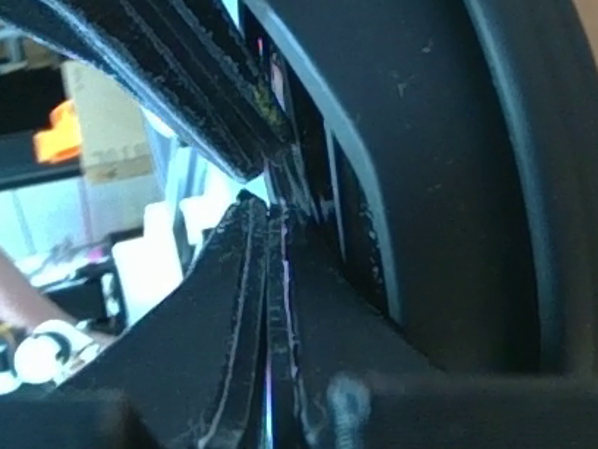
Q1. Please estimate how far point (482, 178) lies from point (60, 119).
A: 101.2 cm B: 202.8 cm C: 406.3 cm D: 814.1 cm
A1. C: 406.3 cm

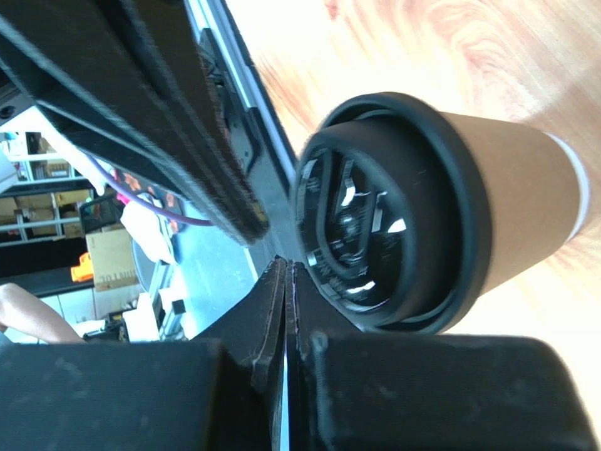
Q2. Please estimate how far point (79, 210) lies from point (245, 300).
A: 436.3 cm B: 308.3 cm C: 617.6 cm D: 217.8 cm
A2. A: 436.3 cm

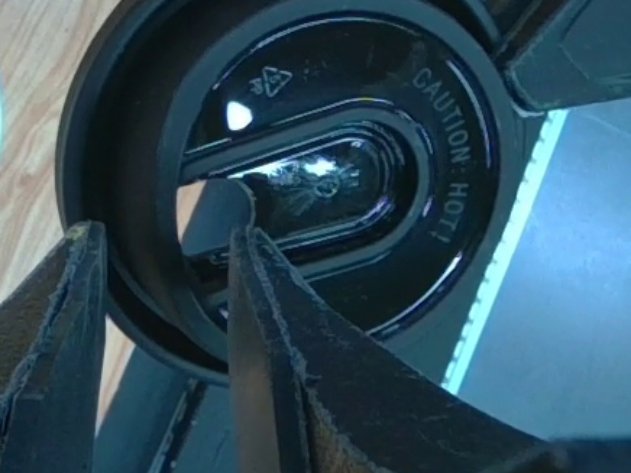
Q3. Please estimate how far point (295, 352) lies from point (472, 239).
A: 17.1 cm B: 58.1 cm C: 31.5 cm D: 9.2 cm
A3. D: 9.2 cm

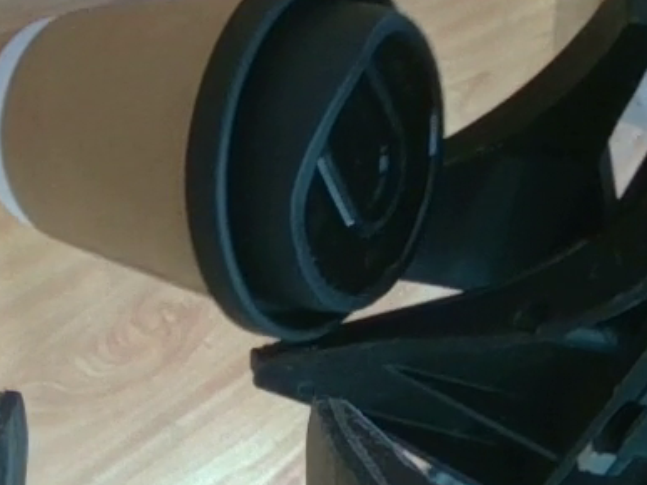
Q4. Please estimate how far point (360, 121) lies from point (606, 442).
A: 89.4 cm B: 9.9 cm C: 20.6 cm D: 42.9 cm
A4. B: 9.9 cm

